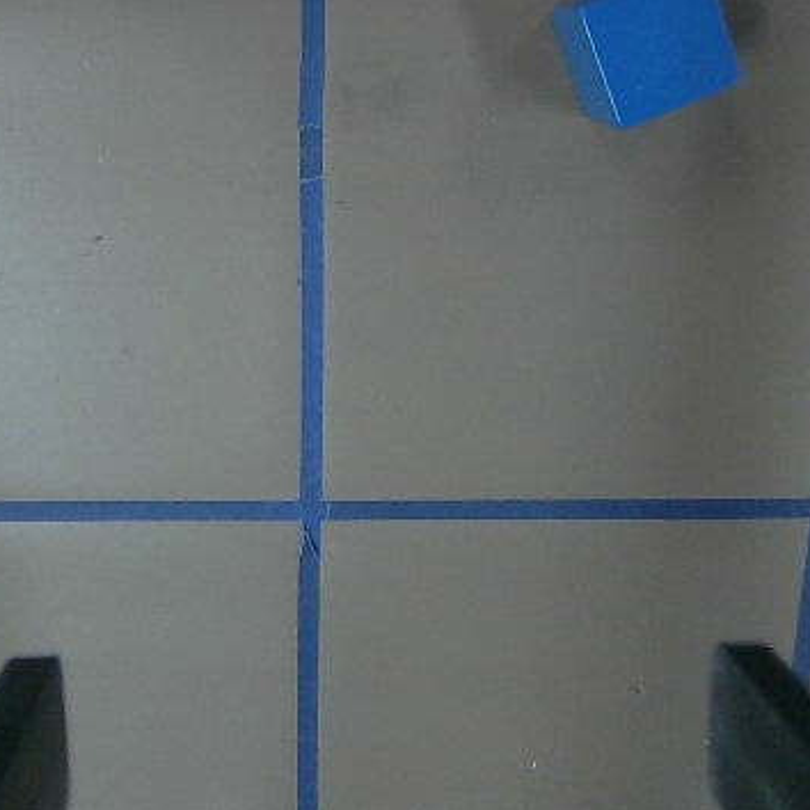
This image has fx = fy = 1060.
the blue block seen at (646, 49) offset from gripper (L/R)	115 mm right
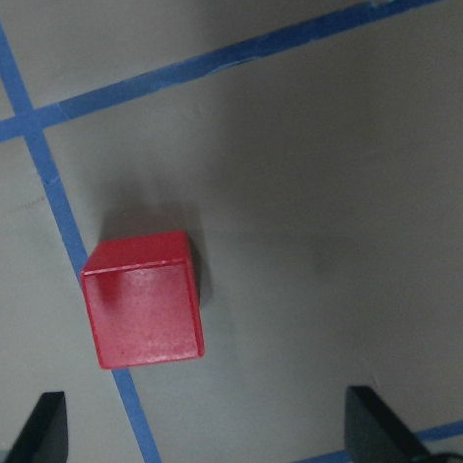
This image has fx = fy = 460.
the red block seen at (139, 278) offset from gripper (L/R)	25 mm left
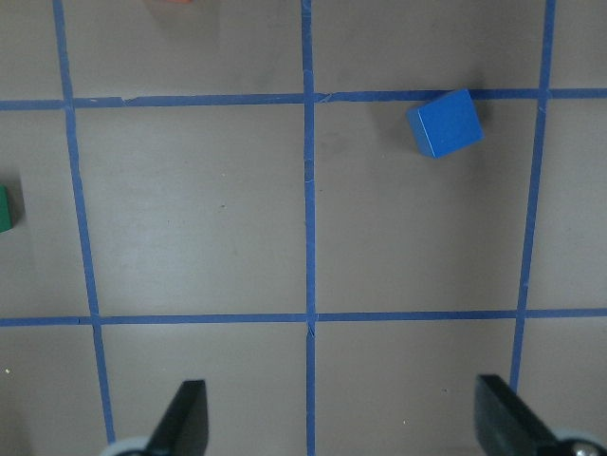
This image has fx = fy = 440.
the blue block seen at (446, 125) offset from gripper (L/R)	116 mm right
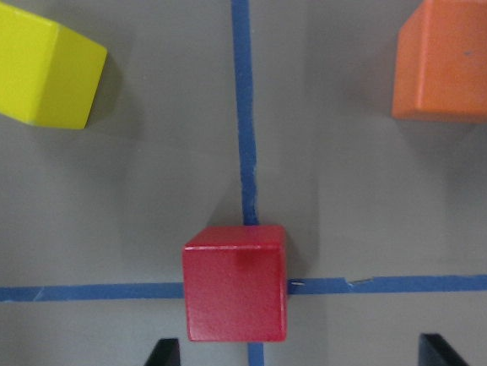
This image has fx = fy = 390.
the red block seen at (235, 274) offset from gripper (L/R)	28 mm left
